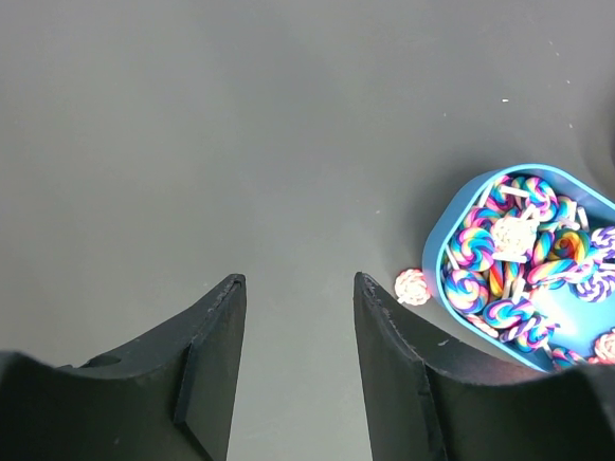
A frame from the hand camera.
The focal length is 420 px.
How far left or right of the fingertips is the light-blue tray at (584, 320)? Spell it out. Right by one hundred ninety-one millimetres
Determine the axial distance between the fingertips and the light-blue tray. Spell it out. Fifty millimetres
